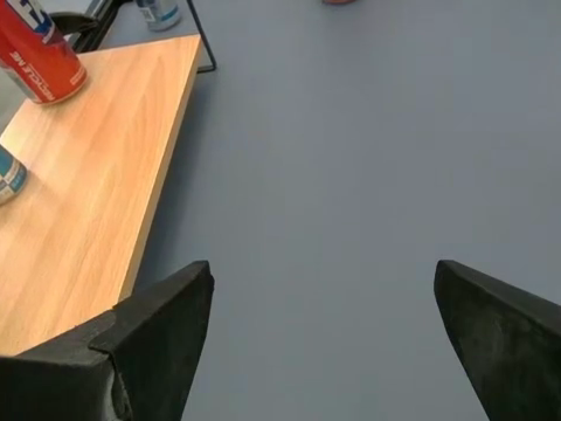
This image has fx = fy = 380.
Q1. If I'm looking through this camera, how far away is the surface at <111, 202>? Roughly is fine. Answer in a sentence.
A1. The camera is separated from the surface at <111, 202> by 30 centimeters.

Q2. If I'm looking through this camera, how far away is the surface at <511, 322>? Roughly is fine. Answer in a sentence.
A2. The camera is separated from the surface at <511, 322> by 7 centimeters.

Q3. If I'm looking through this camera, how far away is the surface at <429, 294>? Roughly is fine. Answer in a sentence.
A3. The camera is separated from the surface at <429, 294> by 26 centimeters.

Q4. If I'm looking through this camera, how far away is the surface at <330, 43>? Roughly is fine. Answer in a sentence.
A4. The camera is separated from the surface at <330, 43> by 46 centimeters.

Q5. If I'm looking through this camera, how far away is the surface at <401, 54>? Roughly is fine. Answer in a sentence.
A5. The camera is separated from the surface at <401, 54> by 42 centimeters.

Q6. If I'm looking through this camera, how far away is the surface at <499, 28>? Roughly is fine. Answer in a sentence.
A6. The camera is separated from the surface at <499, 28> by 42 centimeters.

